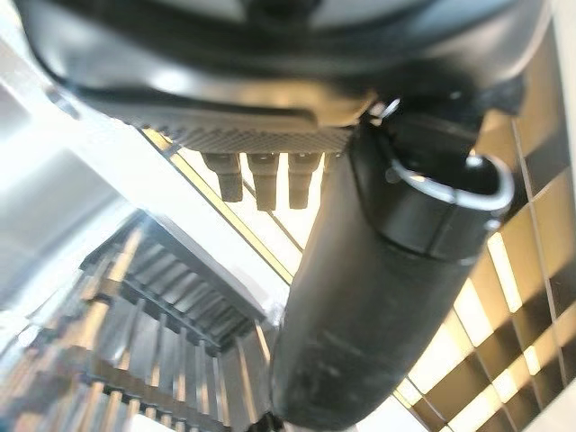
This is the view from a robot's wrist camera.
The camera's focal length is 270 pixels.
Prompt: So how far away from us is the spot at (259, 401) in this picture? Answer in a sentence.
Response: The spot at (259, 401) appears at a camera distance of 28.2 cm.

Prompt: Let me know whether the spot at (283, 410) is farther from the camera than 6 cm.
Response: yes

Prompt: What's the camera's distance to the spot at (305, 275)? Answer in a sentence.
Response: The photo places the spot at (305, 275) at a depth of 6.8 cm.

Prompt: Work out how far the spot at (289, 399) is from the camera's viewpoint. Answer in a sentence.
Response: From the look of it, the spot at (289, 399) is 7.9 cm from the camera.

